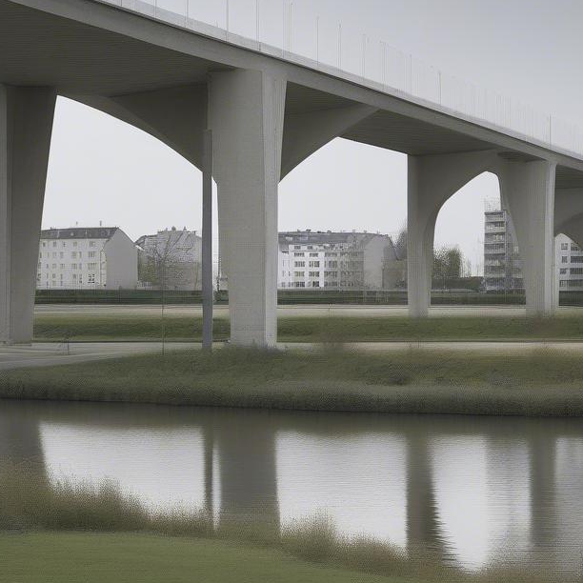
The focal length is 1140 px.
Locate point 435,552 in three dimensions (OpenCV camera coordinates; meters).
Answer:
(1.58, 2.85, 12.56)

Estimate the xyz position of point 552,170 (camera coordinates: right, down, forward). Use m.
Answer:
(13.17, -6.08, 56.79)

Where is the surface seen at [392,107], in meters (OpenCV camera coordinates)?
(3.71, -6.74, 41.18)

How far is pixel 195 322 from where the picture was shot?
50.2 meters

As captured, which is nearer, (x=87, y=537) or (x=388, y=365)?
(x=87, y=537)

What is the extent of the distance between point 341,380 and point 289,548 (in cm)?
1722

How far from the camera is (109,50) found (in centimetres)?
3111

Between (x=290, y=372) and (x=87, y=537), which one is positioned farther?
(x=290, y=372)

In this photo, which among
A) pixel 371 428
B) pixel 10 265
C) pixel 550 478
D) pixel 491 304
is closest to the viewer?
pixel 550 478

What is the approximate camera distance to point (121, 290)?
79.7 metres

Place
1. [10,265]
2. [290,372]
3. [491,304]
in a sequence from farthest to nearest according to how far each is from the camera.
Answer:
[491,304] → [10,265] → [290,372]

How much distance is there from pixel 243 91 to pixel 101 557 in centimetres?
2500

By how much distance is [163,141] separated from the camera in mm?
38740

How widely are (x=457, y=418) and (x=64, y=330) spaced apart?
1047 inches

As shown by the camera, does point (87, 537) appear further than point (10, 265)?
No

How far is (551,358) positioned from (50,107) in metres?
18.2

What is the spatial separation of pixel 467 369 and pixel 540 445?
8.59 m

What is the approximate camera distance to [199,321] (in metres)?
50.6

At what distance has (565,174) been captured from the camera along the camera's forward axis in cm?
6531

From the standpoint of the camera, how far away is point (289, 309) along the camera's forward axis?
69.6 meters

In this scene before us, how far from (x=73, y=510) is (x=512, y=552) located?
482 centimetres

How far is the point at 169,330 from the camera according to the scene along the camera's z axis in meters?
48.6

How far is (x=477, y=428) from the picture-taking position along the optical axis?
23.5 m
